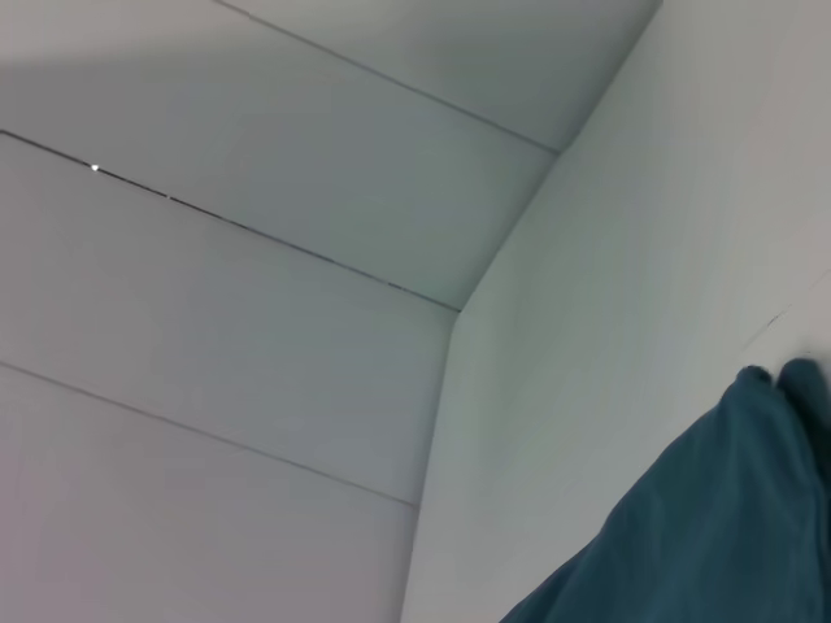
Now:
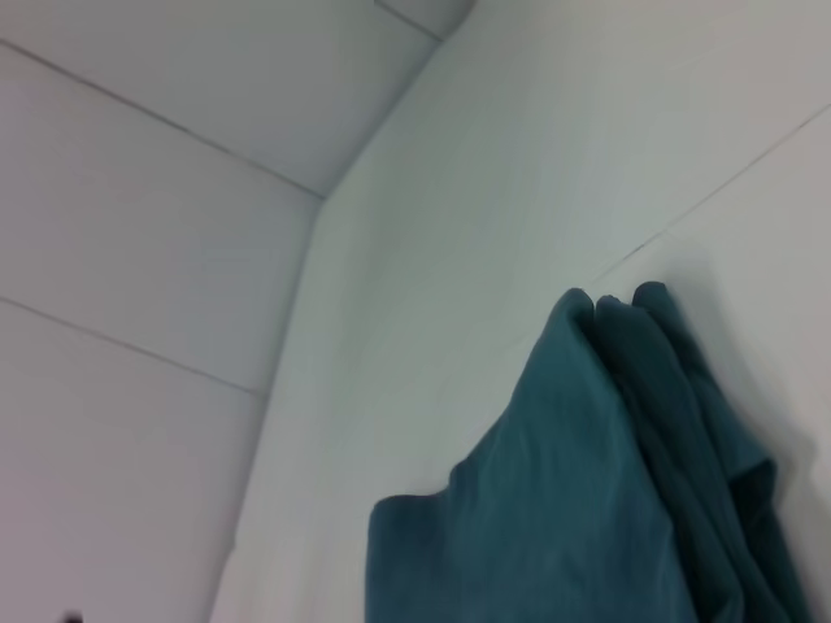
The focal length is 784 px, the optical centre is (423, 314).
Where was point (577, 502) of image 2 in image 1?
[741, 582]
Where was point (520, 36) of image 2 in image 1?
[634, 141]
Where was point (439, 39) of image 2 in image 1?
[557, 153]
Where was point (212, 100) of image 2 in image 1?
[352, 232]
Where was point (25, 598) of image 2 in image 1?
out of view
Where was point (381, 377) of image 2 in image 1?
[528, 475]
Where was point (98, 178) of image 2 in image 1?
[256, 311]
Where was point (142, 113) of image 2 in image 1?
[292, 250]
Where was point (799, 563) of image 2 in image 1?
out of view
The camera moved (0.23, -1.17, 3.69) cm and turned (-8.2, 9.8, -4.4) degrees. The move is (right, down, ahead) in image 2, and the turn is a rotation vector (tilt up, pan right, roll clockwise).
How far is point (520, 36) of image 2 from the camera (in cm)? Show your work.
Match in image 1: (634, 141)
Lens distortion: small
Corrected for the turn = (634, 141) rotated by (8.2, -9.8, 4.4) degrees = (518, 38)
Disparity in x = 518 - 520 = -2 px, too small to triangulate
Depth: about 80.6 cm
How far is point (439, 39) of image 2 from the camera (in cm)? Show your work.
Match in image 1: (557, 153)
Lens distortion: small
Corrected for the turn = (557, 153) rotated by (8.2, -9.8, 4.4) degrees = (441, 41)
Disparity in x = 441 - 439 = 2 px, too small to triangulate
Depth: about 105.6 cm
